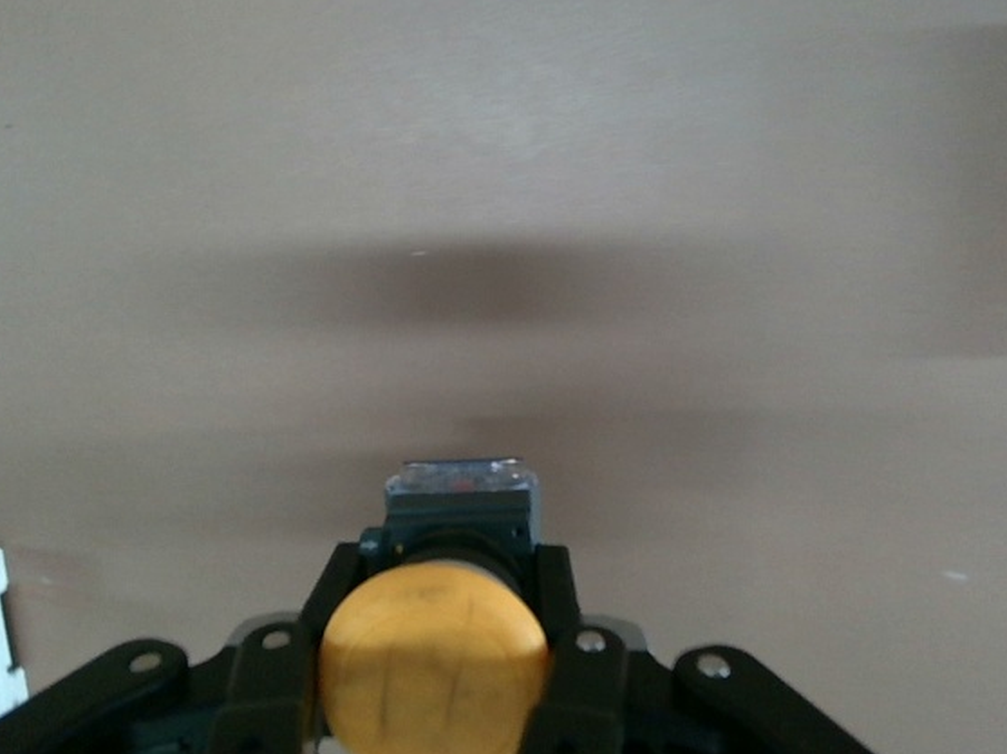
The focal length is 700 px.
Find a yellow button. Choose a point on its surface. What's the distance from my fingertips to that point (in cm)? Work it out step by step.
Where the fingertips would meet: pixel (455, 588), depth ≈ 16.4 cm
Yellow button: pixel (434, 657), depth ≈ 11.1 cm
Ahead = object depth - fingertip depth = 11.1 - 16.4 = -5.3 cm
Right of the fingertips ≈ 0.0 cm
Down from the fingertips ≈ -0.8 cm
Straight-line distance = sqrt(ahead^2 + right^2 + down^2) = sqrt((-5.3)^2 + 0.0^2 + (-0.8)^2) = 5.4 cm
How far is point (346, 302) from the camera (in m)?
0.248
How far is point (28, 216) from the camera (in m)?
0.243
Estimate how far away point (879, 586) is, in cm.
26.8
